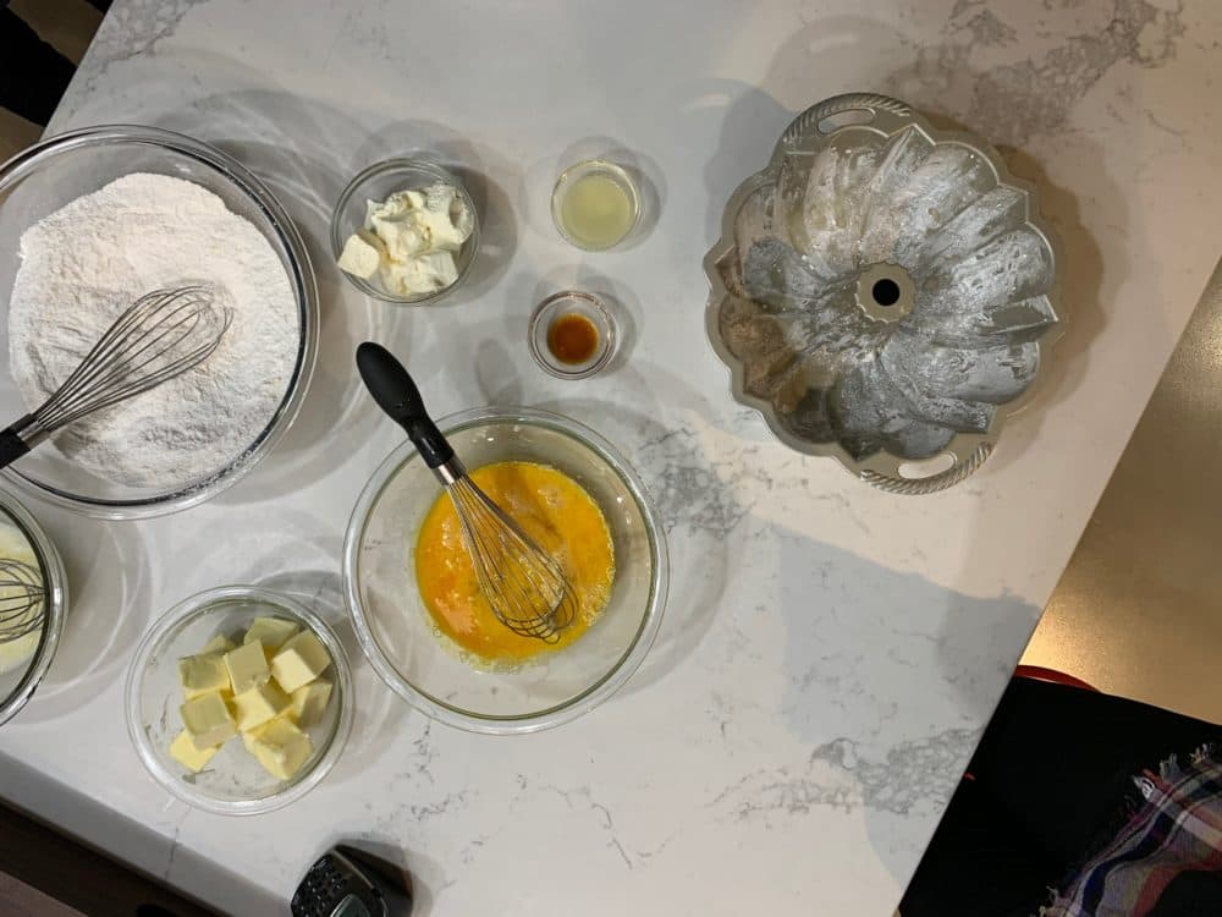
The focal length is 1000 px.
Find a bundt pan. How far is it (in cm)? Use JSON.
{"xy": [885, 295], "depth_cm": 70.6}
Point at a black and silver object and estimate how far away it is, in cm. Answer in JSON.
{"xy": [479, 517], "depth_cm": 71.8}
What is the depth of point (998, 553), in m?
0.739
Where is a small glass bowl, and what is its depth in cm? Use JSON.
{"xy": [412, 622], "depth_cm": 75.0}
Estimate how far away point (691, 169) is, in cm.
73.9
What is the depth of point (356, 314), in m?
0.748
